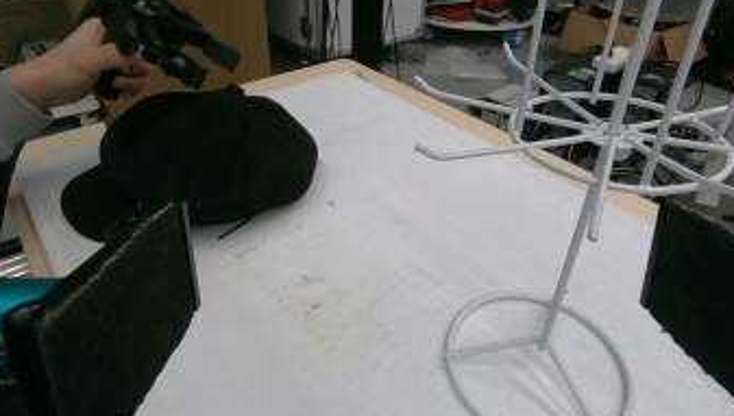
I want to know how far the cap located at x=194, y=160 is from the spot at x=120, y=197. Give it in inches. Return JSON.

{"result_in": 3.8}

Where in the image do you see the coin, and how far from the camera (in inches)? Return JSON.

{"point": null, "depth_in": null}

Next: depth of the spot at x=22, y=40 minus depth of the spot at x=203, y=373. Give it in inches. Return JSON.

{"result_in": 76.4}

